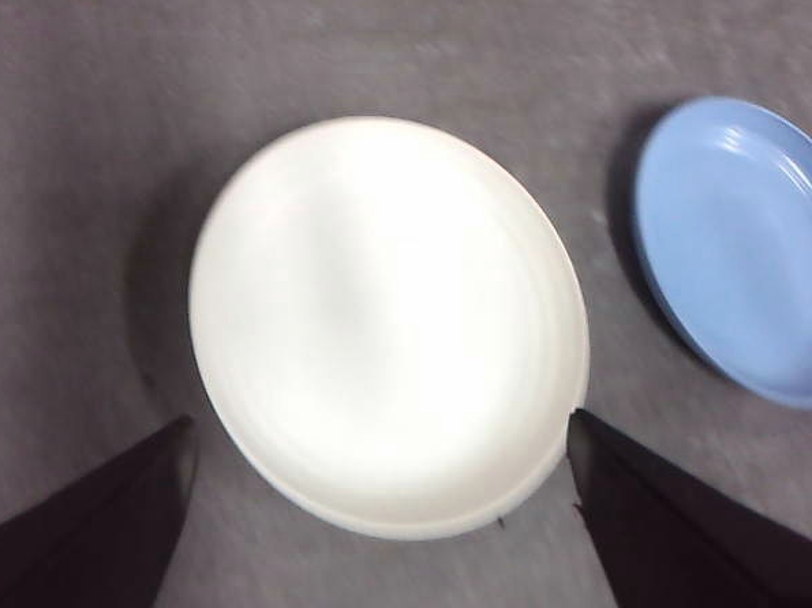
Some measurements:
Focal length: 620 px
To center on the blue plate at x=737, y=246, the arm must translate right.
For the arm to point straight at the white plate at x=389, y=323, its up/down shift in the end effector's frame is 6.3 cm down.
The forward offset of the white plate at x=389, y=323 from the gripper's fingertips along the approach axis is 19.0 cm.
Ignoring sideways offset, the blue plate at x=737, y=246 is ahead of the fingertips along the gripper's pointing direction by 28.8 cm.
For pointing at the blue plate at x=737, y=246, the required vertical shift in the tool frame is down.
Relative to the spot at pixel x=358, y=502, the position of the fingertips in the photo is higher.
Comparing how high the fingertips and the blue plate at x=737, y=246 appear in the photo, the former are lower.
